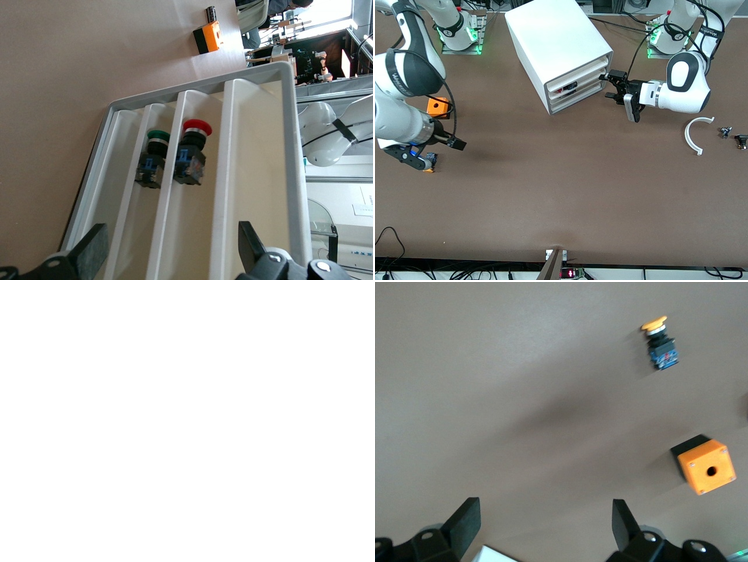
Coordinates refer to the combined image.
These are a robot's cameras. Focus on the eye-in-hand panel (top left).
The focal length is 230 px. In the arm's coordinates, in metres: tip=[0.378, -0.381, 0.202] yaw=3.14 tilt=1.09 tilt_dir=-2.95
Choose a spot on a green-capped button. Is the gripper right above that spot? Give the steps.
Green-capped button: pixel (154, 157)
Spot straight below the gripper: (24, 206)
Offset right in the image ~ 0.101 m
Offset up in the image ~ 0.055 m
Image right, in the arm's axes = (cos(yaw), sin(yaw)) = (cos(3.14), sin(3.14)) = (-1.000, 0.002)
Image up, in the arm's axes = (-sin(yaw), cos(yaw)) = (-0.002, -1.000)
Move = offset right * image right + offset up * image up = 0.101 * (-1.000, 0.002) + 0.055 * (-0.002, -1.000) = (-0.101, -0.055) m
Goal = tip + move = (0.378, -0.381) + (-0.101, -0.055) = (0.277, -0.436) m
Length of the move = sqrt((-0.101)**2 + (-0.055)**2) = 0.115 m
Lined up (within 0.02 m)? 0.115 >= 0.02, so no
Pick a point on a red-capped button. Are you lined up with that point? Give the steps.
Red-capped button: pixel (194, 152)
Spot straight below the gripper: (24, 206)
Offset right in the image ~ 0.090 m
Offset up in the image ~ 0.059 m
Image right, in the arm's axes = (cos(yaw), sin(yaw)) = (cos(3.14), sin(3.14)) = (-1.000, 0.002)
Image up, in the arm's axes = (-sin(yaw), cos(yaw)) = (-0.002, -1.000)
Move = offset right * image right + offset up * image up = 0.090 * (-1.000, 0.002) + 0.059 * (-0.002, -1.000) = (-0.090, -0.059) m
Goal = tip + move = (0.378, -0.381) + (-0.090, -0.059) = (0.288, -0.440) m
Length of the move = sqrt((-0.090)**2 + (-0.059)**2) = 0.108 m
Lined up (within 0.02 m)? 0.108 >= 0.02, so no
